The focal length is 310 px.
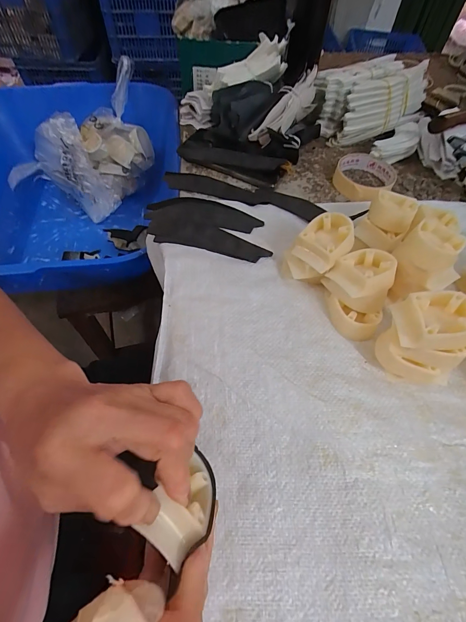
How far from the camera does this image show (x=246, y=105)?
0.477 metres

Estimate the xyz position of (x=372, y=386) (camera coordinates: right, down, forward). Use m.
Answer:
(0.134, 0.072, 0.297)

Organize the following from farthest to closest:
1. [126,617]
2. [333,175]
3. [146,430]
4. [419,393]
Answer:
1. [333,175]
2. [419,393]
3. [146,430]
4. [126,617]

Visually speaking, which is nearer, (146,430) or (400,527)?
(146,430)

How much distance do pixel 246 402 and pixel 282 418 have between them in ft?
0.114

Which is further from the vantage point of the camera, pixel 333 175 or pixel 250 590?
pixel 333 175

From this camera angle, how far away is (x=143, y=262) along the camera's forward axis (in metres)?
0.538

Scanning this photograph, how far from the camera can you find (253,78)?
1.661ft

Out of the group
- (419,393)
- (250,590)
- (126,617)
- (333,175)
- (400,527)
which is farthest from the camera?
(333,175)

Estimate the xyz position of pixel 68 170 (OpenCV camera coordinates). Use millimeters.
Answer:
(-372, -318, 704)

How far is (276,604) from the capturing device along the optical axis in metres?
0.211

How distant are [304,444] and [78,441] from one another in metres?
0.188

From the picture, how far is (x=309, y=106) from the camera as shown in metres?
0.511

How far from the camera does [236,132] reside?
0.493 m

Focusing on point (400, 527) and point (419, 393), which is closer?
point (400, 527)

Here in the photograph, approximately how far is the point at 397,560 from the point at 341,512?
0.046 m

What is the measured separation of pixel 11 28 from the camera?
135.4cm

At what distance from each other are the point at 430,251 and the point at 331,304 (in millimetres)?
106

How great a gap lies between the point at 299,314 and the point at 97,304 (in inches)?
18.75

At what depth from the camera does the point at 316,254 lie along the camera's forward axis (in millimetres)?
325

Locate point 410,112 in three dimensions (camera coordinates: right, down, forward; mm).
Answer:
(311, -346, 545)

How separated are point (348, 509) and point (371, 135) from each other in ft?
1.825

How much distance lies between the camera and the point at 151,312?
45.08 inches
